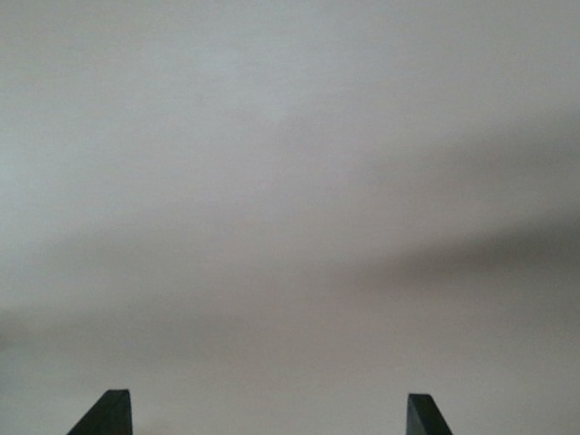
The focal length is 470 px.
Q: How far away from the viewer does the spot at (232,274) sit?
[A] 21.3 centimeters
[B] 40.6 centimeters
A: [B]
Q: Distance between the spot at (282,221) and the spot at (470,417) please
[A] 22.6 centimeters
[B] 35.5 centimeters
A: [A]
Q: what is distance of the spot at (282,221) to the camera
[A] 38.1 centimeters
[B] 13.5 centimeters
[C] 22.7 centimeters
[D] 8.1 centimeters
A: [A]
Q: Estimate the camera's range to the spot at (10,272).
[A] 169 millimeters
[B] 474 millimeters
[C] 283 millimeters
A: [B]
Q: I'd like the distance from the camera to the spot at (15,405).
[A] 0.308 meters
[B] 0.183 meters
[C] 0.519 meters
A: [C]
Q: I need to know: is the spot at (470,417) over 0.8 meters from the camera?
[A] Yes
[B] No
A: [B]
